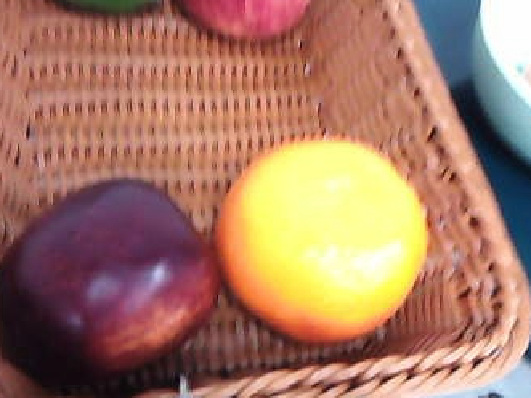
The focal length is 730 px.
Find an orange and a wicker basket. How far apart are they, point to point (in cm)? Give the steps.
Orange: at (321, 227), depth ≈ 24.5 cm
Wicker basket: at (37, 100), depth ≈ 31.1 cm
Difference across the image ≈ 13.4 cm
Depth difference = 31.1 − 24.5 = 6.6 cm
Distance = √(difference across the image² + depth difference²) = √(13.4² + 6.6²) = 14.9 cm
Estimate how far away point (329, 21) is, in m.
0.357
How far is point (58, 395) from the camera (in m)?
0.240
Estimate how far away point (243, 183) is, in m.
0.260
